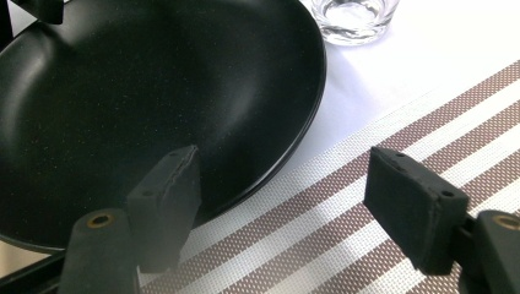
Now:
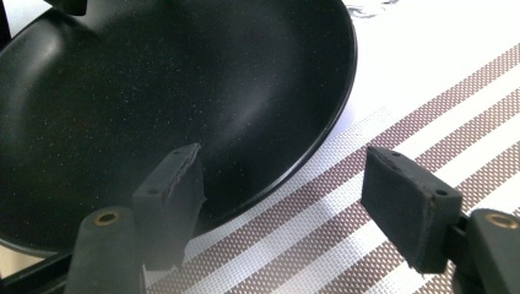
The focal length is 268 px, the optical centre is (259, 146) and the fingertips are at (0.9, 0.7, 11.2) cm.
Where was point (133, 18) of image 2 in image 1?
[124, 27]
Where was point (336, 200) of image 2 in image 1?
[332, 206]
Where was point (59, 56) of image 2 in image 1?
[52, 62]
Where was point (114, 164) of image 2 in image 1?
[106, 168]
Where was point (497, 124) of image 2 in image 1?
[495, 135]
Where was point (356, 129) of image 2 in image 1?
[356, 138]
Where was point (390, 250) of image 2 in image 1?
[381, 255]
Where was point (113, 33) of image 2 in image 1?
[105, 41]
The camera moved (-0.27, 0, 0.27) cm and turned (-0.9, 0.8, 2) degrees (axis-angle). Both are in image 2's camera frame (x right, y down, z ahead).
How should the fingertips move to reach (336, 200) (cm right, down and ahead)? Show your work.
In image 1: (332, 206)
Lens distortion: small
Corrected for the turn = (332, 206) rotated by (0.9, -0.8, -2) degrees = (330, 199)
Disparity in x = 330 − 336 = -6 px, too small to triangulate
Depth by eye ≈ 14.1 cm
Right of the camera = (x − centre x) × depth ÷ focal length = (336 − 259) × 14.1 ÷ 268 = 4.1 cm
Down from the camera = (y − centre y) × depth ÷ focal length = (200 − 146) × 14.1 ÷ 268 = 2.8 cm
Offset = (right, down, depth) − fingertips = (4.1, 2.8, 14.1) − (0.9, 0.7, 11.2) = (3.2, 2.1, 2.9) cm
Would closing now pinch that exact spot? no
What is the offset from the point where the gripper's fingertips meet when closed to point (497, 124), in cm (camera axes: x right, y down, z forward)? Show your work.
In image 1: (495, 135)
Lens distortion: small
Corrected for the turn = (495, 135) rotated by (0.9, -0.8, -2) degrees = (488, 123)
Disparity in x = 488 − 497 = -9 px, too small to triangulate
Depth by eye ≈ 15.0 cm
Right of the camera ≈ 13.5 cm
Down from the camera ≈ -1.3 cm
Offset = (right, down, depth) − fingertips = (13.5, -1.3, 15.0) − (0.9, 0.7, 11.2) = (12.6, -2.0, 3.8) cm
Would closing now pinch that exact spot? no
